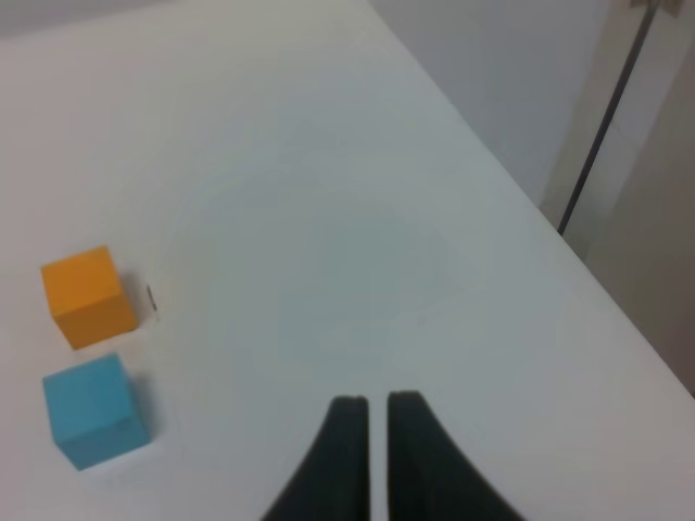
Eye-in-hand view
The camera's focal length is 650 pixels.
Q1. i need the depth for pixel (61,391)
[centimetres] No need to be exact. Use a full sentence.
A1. From the viewpoint of this photo, pixel (61,391) is 35 centimetres away.

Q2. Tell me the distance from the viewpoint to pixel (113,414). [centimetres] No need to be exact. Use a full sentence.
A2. The range from the camera to pixel (113,414) is 34 centimetres.

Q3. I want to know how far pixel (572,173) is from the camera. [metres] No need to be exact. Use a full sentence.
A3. Along the camera's viewing axis, pixel (572,173) is 0.46 metres out.

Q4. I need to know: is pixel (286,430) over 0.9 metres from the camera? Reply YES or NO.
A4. NO

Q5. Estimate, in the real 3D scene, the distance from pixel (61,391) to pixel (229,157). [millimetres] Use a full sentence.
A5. A straight line from pixel (61,391) to pixel (229,157) would be 233 millimetres long.

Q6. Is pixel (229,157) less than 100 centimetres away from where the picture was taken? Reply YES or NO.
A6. YES

